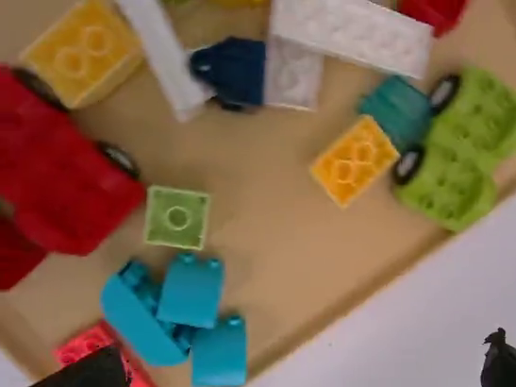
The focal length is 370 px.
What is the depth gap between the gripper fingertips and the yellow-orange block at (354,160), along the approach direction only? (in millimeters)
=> 144
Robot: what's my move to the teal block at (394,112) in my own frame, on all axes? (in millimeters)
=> 55 to the right, 38 up, 163 forward
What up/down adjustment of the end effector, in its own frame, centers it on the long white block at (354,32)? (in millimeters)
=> 82 up
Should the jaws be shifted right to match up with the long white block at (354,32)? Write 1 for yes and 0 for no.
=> 1
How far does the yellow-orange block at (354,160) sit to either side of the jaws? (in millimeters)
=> 30 to the right
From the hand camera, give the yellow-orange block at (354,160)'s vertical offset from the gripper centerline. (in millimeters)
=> 13 up
